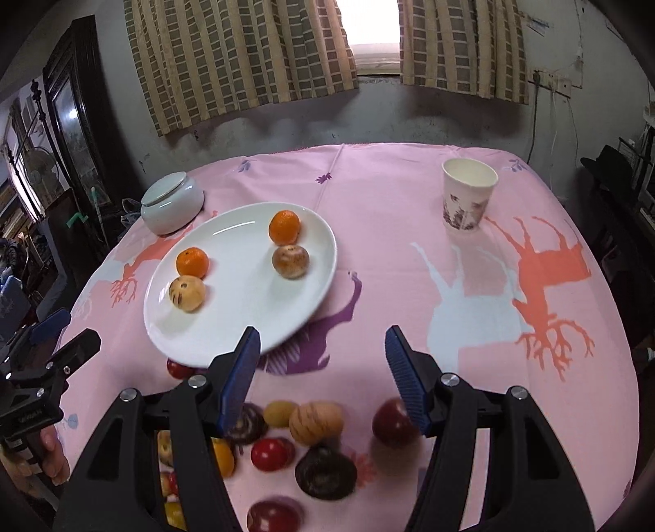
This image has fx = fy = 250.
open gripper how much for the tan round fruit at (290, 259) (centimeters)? The real width of the tan round fruit at (290, 259) is roughly 4.1 cm.
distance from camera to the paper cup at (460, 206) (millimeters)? In camera coordinates, the paper cup at (460, 206) has a depth of 259 mm.
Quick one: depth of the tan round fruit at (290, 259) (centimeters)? The z-distance from the camera to the tan round fruit at (290, 259) is 26.8 cm.
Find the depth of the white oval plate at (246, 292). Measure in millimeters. Seen from the camera, the white oval plate at (246, 292) lies at a depth of 286 mm.
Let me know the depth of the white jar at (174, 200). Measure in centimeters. The z-distance from the camera to the white jar at (174, 200) is 38.8 cm.
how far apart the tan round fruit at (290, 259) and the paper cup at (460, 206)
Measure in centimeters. Going straight from the tan round fruit at (290, 259) to the paper cup at (460, 206) covers 20.7 cm.
